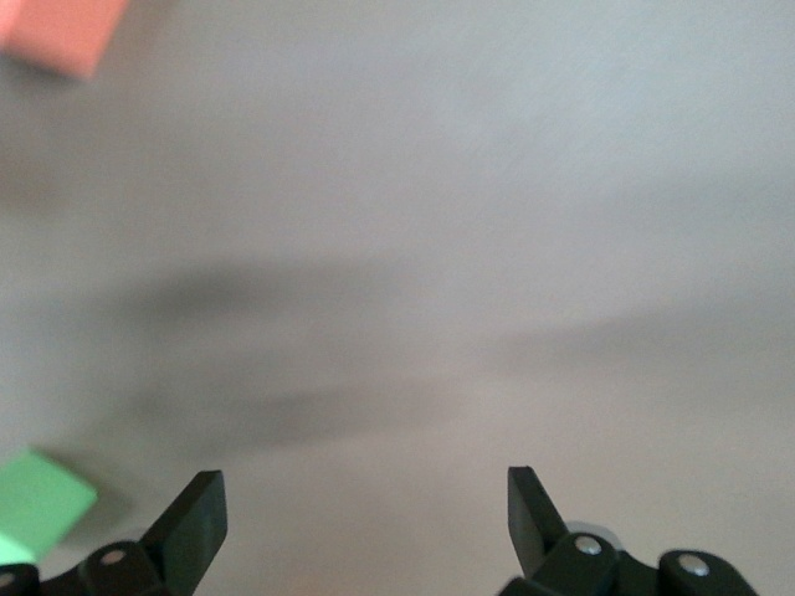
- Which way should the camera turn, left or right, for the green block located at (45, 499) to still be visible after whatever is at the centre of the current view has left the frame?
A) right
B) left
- B
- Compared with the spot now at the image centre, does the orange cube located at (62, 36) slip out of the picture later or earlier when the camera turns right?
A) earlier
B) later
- A
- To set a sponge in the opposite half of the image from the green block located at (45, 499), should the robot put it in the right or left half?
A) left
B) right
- B
